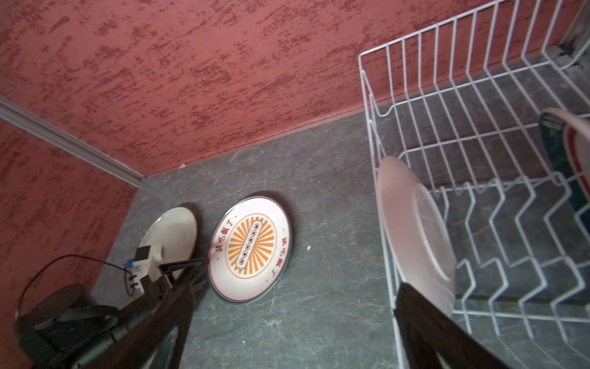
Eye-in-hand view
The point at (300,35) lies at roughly 14.9 inches from the camera.
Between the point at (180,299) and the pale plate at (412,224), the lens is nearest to the point at (180,299).
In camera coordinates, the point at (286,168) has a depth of 19.7 inches.
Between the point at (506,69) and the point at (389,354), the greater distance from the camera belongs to the point at (506,69).
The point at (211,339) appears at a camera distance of 15.0 inches.
